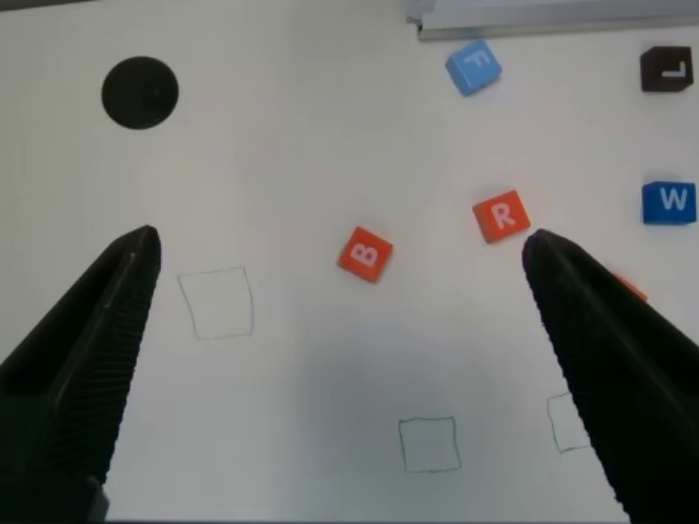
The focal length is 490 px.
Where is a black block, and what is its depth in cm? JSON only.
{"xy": [665, 60], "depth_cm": 36.2}
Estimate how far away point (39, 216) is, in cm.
35.9
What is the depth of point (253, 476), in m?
0.340
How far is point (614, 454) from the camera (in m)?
0.087
